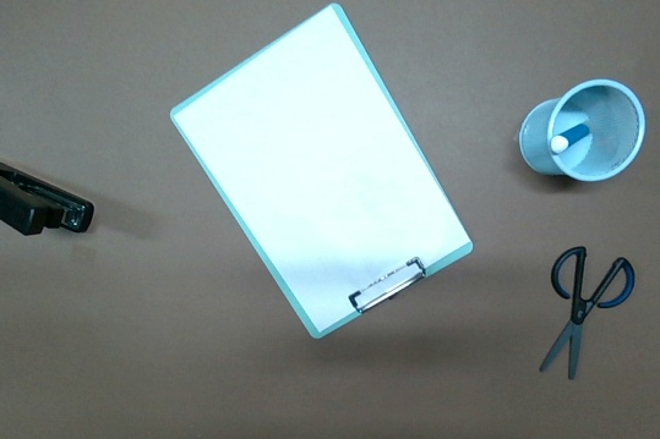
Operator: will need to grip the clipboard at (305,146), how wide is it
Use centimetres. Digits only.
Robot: 22.2
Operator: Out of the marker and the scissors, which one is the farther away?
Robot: scissors
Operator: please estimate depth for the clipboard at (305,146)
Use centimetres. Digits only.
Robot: 53.2
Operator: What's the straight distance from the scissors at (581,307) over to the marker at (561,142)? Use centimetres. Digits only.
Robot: 22.5
